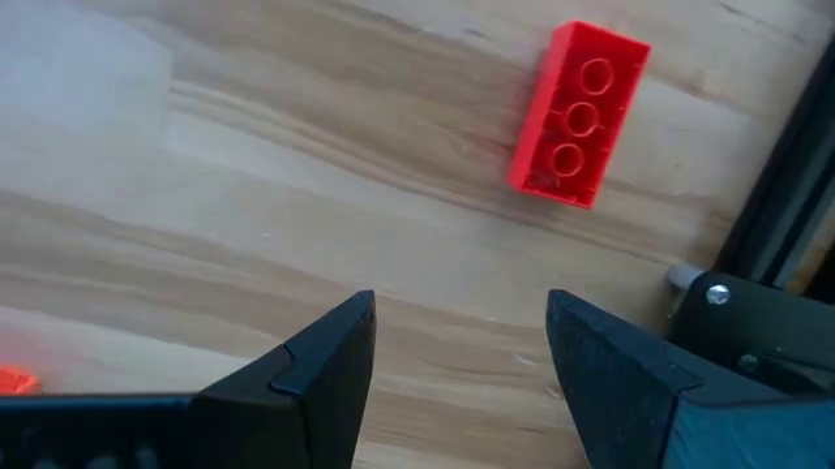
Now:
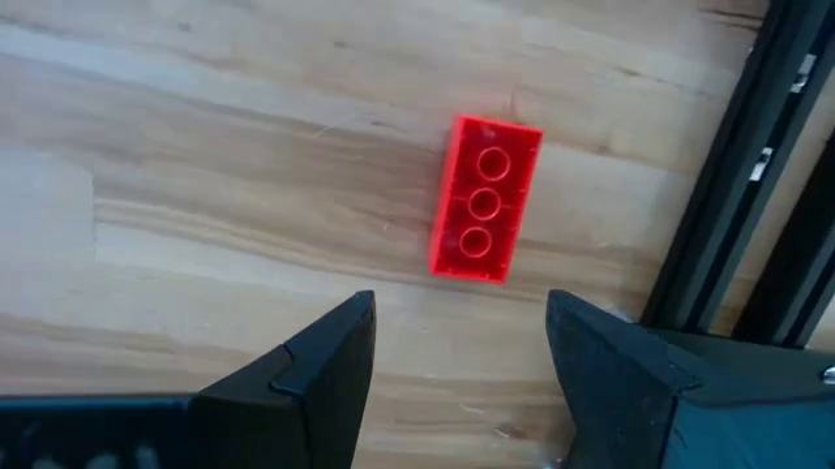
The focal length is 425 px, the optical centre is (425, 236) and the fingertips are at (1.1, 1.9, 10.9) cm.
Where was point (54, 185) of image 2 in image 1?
[134, 63]
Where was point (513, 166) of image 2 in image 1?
[616, 80]
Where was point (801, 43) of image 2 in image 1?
out of view
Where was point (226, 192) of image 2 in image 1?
[308, 89]
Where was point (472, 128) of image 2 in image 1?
[581, 35]
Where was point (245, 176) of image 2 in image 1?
[331, 74]
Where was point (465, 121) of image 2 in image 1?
[574, 26]
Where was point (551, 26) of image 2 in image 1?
out of view
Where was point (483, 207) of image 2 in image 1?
[578, 123]
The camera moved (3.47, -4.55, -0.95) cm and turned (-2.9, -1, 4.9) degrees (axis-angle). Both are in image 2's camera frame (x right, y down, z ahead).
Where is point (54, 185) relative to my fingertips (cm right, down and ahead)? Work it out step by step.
Match in image 1: (134, 63)
Lens distortion: small
Corrected for the turn = (134, 63) rotated by (2.9, 1, -4.9) degrees = (124, 65)
Shift in y = 65 − 185 = -120 px
Pixels from centre = 65 − 236 = -171 px
Depth = (focal length × move down − pixels from centre × move ahead) ÷ shift = (425 × (-4.55) − (-171) × (-0.95)) ÷ (-120) = (-1933.75 − 162.45) ÷ (-120) = -2096.2 ÷ (-120) = 17.5 cm
Right of the camera ≈ -15.6 cm
Down from the camera ≈ -2.1 cm
From the fingertips = (right, down, depth) − fingertips = (-15.6, -2.1, 17.5) − (1.1, 1.9, 10.9) = (-16.7, -4.0, 6.6) cm
Would the fingertips close on that exact spot? no
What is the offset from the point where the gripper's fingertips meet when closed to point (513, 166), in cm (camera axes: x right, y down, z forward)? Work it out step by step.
Match in image 1: (616, 80)
Lens distortion: small
Corrected for the turn = (616, 80) rotated by (2.9, 1, -4.9) degrees = (614, 37)
Shift in y = 37 − 166 = -129 px
Pixels from centre = 37 − 236 = -199 px
Depth = (focal length × move down − pixels from centre × move ahead) ÷ shift = (425 × (-4.55) − (-199) × (-0.95)) ÷ (-129) = (-1933.75 − 189.05) ÷ (-129) = -2122.8 ÷ (-129) = 16.5 cm
Right of the camera = (x − centre x) × depth ÷ focal length = (513 − 425) × 16.5 ÷ 425 = 3.4 cm
Down from the camera = (y − centre y) × depth ÷ focal length = (166 − 236) × 16.5 ÷ 425 = -2.7 cm
From the fingertips = (right, down, depth) − fingertips = (3.4, -2.7, 16.5) − (1.1, 1.9, 10.9) = (2.3, -4.6, 5.6) cm
Would the fingertips close on that exact spot? no
